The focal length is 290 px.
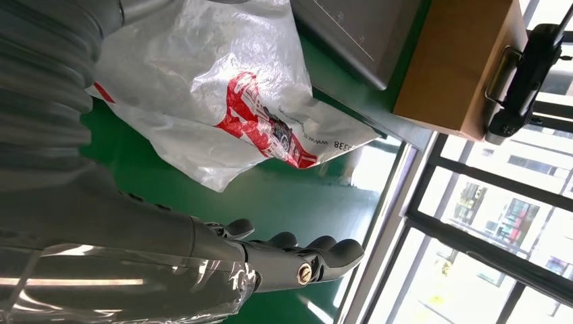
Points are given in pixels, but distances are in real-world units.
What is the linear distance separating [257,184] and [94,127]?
0.717ft

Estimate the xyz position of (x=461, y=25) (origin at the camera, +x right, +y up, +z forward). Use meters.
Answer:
(0.284, 0.228, 0.466)

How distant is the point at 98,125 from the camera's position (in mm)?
252

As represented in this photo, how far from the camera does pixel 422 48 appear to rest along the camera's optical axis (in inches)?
19.90

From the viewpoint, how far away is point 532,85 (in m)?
0.456

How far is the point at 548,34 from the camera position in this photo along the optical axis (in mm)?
445

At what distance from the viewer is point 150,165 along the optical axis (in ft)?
0.978

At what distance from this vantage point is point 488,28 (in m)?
0.443

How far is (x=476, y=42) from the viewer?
1.489ft

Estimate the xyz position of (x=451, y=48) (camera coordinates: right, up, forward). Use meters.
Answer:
(0.274, 0.194, 0.477)

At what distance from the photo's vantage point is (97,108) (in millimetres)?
246

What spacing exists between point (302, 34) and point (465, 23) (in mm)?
318

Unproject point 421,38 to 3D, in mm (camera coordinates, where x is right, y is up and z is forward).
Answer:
(238, 223, 505)

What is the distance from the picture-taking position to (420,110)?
0.518 metres
